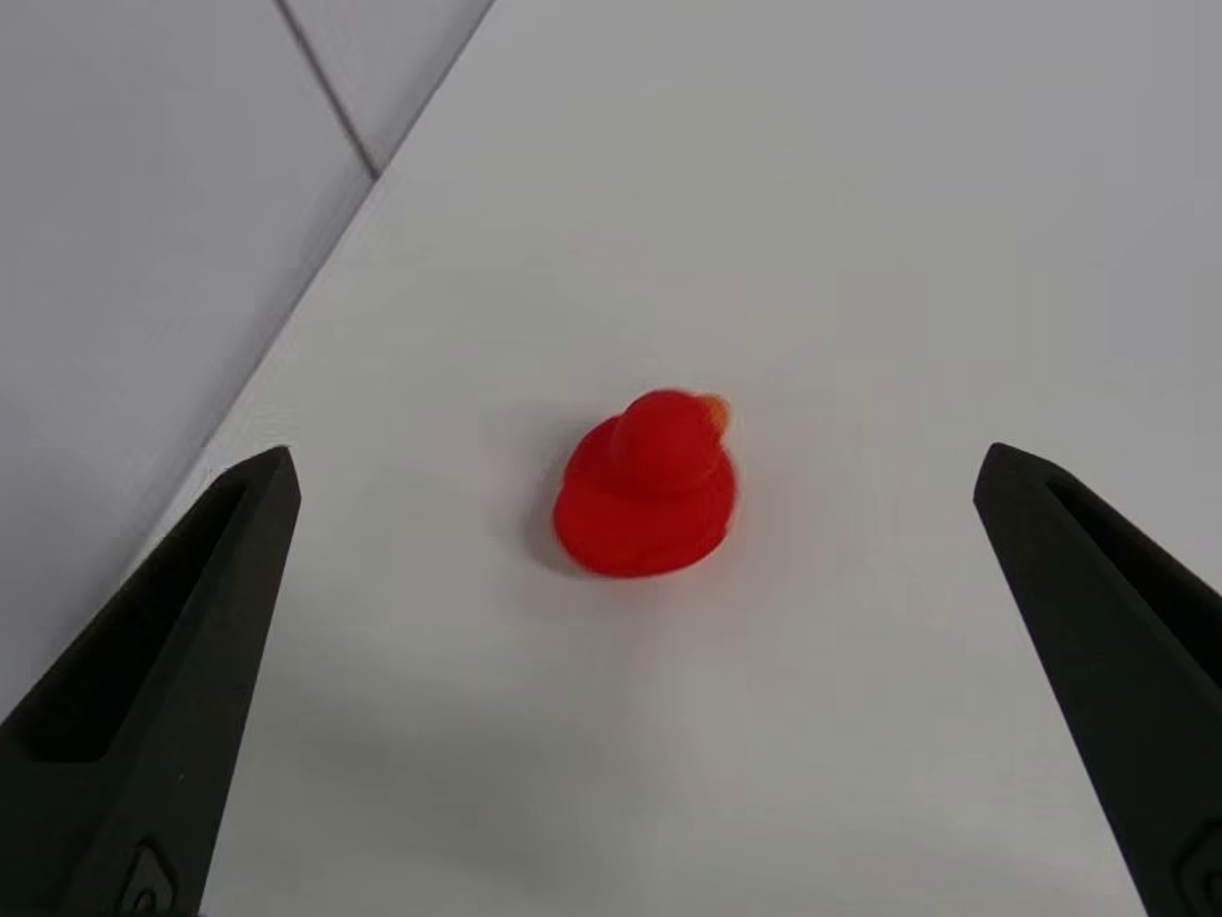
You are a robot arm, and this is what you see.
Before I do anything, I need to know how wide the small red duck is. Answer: 4.4 cm.
